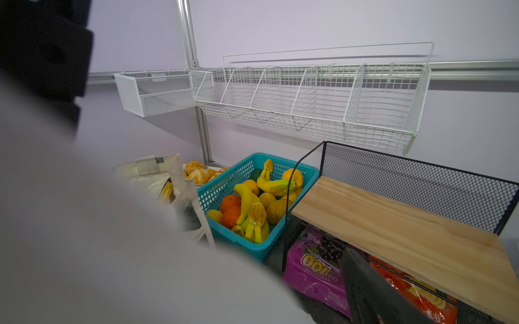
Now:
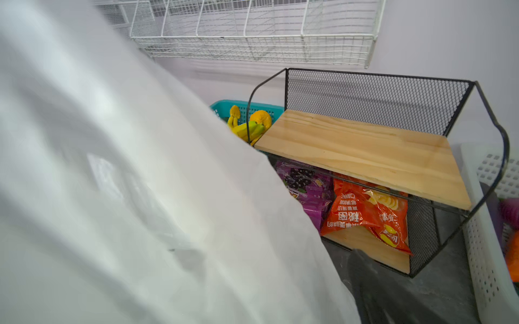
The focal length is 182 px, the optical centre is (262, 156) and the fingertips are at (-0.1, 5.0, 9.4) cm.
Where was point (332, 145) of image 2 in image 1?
[369, 224]
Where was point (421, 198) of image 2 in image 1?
[474, 309]
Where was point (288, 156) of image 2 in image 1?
[324, 229]
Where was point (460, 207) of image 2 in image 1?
out of view
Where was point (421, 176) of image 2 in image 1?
[473, 281]
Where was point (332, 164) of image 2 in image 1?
[371, 248]
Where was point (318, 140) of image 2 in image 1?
[355, 217]
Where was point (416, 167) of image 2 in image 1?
[466, 269]
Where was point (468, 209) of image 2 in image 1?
out of view
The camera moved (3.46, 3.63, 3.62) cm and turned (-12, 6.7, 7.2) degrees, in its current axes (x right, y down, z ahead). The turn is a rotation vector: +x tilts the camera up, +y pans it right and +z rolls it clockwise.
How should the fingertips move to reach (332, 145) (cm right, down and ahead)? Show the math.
Match in image 1: (369, 224)
Lens distortion: small, but non-square pixels can throw off triangulation
Estimated depth ≈ 30.4 cm
Right of the camera ≈ 11.6 cm
Down from the camera ≈ -1.6 cm
Offset = (right, down, depth) - fingertips = (11.6, -1.6, 30.4) - (-0.1, 5.0, 9.4) = (11.7, -6.6, 21.0) cm
If I closed now, would that point be between the fingertips? no
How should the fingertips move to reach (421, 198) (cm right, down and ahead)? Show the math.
Match in image 1: (474, 309)
Lens distortion: small, but non-square pixels can throw off triangulation
Estimated depth ≈ 22.5 cm
Right of the camera ≈ 19.6 cm
Down from the camera ≈ 4.9 cm
Offset = (right, down, depth) - fingertips = (19.6, 4.9, 22.5) - (-0.1, 5.0, 9.4) = (19.7, -0.1, 13.1) cm
If I closed now, would that point be between the fingertips? no
